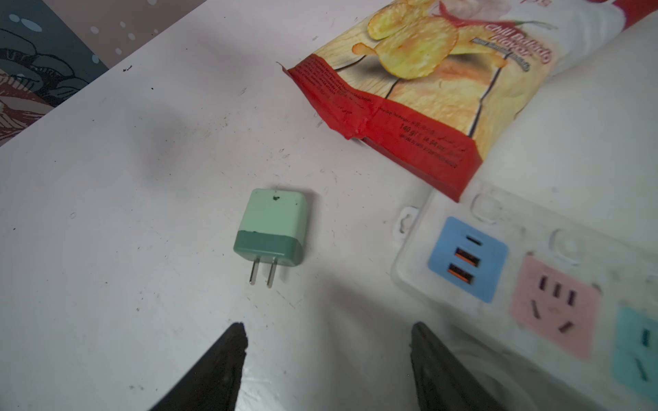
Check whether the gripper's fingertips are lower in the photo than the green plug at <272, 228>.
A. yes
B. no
A.
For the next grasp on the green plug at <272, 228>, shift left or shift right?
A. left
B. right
A.
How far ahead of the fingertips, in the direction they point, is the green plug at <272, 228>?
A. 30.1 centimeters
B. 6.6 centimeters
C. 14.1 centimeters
B.
